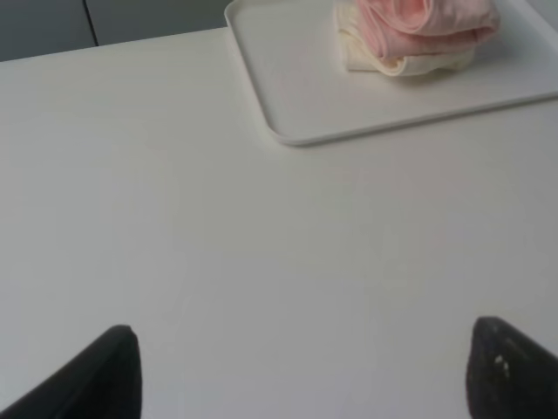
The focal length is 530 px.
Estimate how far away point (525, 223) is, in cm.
45.6
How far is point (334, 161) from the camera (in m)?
0.493
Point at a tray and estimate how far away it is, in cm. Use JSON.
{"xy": [310, 100], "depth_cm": 54.7}
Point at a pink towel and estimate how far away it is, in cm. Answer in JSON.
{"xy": [398, 28], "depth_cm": 53.5}
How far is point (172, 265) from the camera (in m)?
0.413
